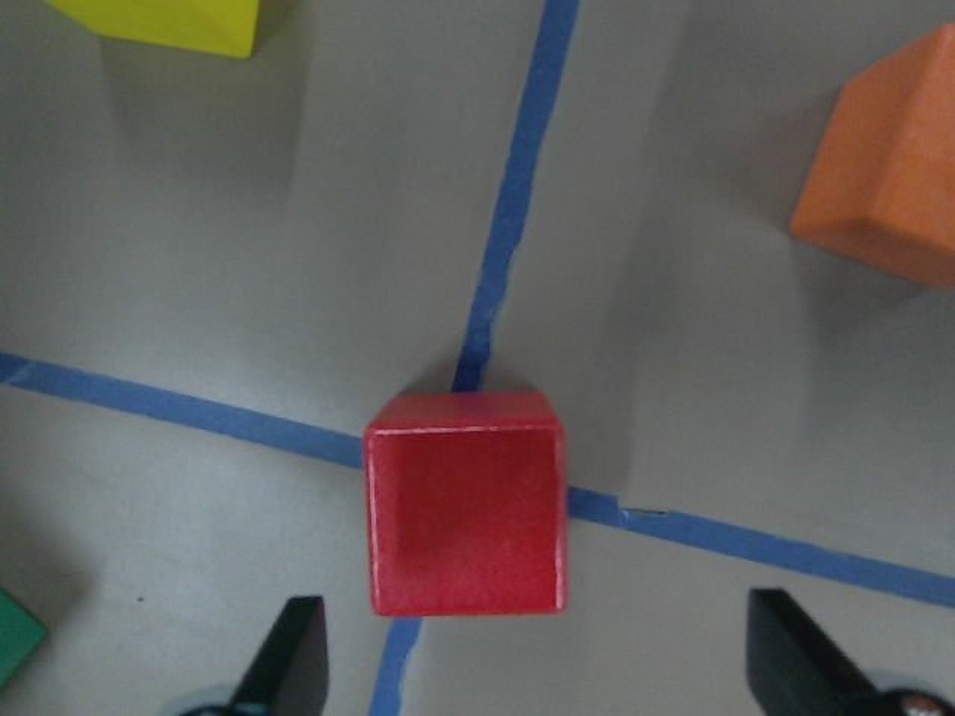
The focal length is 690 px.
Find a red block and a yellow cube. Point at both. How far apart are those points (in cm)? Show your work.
Red block: pixel (466, 476), depth ≈ 17.0 cm
Yellow cube: pixel (206, 26), depth ≈ 18.3 cm
Difference in the image plane ≈ 13.6 cm
Depth difference = 18.3 − 17.0 = 1.3 cm
Straight-line distance = √(difference in the image plane² + depth difference²) = √(13.6² + 1.3²) = 13.7 cm
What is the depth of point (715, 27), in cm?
20.4
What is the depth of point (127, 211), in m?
0.213
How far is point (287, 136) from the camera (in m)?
0.209
